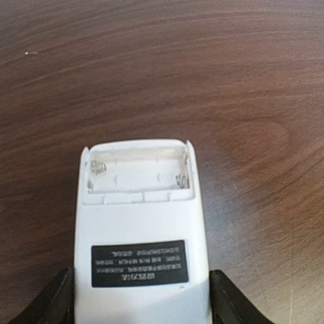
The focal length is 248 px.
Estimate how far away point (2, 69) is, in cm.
18.5
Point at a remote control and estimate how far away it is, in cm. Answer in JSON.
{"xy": [141, 243], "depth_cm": 9.1}
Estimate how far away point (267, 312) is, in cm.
9.7
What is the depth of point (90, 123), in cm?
15.4
